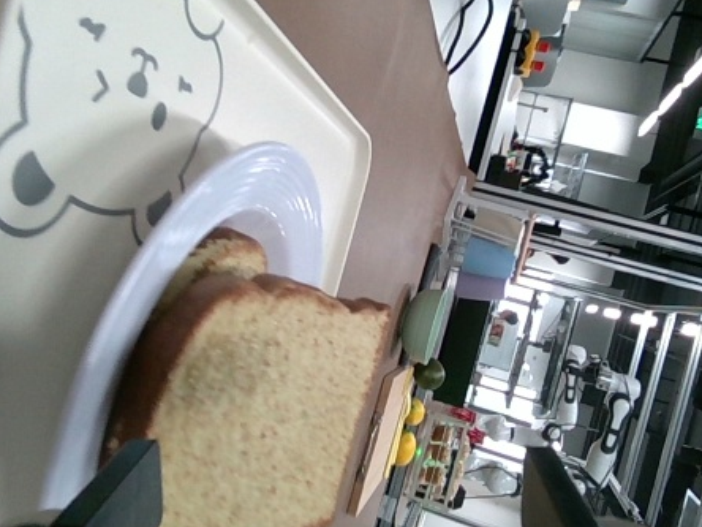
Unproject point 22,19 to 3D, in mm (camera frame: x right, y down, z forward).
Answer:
(-88, -66, 167)

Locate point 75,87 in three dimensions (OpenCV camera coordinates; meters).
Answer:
(-0.085, -0.054, 0.191)

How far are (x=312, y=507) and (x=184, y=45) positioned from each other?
21.1cm

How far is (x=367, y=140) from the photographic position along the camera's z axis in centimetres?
48.9

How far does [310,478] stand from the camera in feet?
0.93

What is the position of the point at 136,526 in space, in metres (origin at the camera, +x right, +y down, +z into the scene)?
(-0.048, 0.058, 0.140)

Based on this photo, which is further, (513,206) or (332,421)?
(513,206)

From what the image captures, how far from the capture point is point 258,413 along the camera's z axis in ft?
0.79

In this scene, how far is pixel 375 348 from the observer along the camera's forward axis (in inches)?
12.13

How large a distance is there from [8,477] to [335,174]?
0.31 metres

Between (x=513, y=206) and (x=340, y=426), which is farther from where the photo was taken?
(x=513, y=206)

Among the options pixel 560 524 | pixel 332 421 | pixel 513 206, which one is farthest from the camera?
pixel 513 206

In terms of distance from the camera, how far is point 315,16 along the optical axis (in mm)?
355

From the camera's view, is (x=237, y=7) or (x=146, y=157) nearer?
(x=146, y=157)

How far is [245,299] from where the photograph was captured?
0.22 m

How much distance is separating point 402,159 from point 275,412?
486 mm

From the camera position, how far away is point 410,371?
1.18 m

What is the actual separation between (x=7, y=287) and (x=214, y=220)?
73 millimetres

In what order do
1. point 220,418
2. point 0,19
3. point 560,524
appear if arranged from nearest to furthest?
1. point 560,524
2. point 0,19
3. point 220,418

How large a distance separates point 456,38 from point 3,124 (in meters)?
0.74

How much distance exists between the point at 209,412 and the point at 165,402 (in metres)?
0.02

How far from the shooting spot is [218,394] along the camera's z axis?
219mm

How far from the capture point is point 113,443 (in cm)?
19.9
